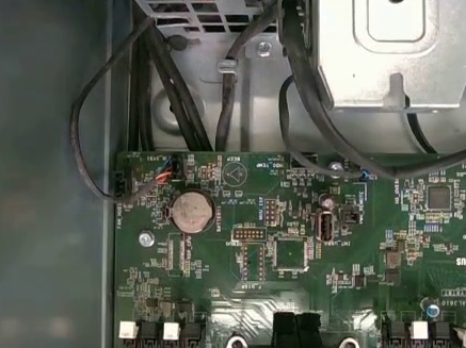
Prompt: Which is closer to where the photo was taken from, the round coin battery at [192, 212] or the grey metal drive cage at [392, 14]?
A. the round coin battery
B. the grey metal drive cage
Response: B.

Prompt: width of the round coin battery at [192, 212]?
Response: 2.2 cm.

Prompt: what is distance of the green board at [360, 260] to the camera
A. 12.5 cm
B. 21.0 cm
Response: B.

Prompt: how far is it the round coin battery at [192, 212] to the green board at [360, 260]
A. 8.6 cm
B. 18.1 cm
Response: A.

